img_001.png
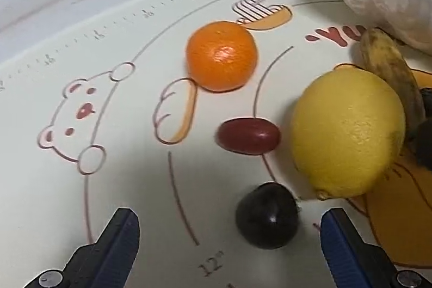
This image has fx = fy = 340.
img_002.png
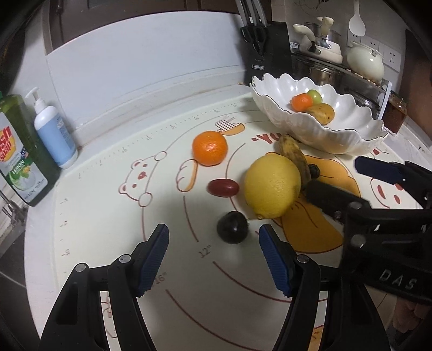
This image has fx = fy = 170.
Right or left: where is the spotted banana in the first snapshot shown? right
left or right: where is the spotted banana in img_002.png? right
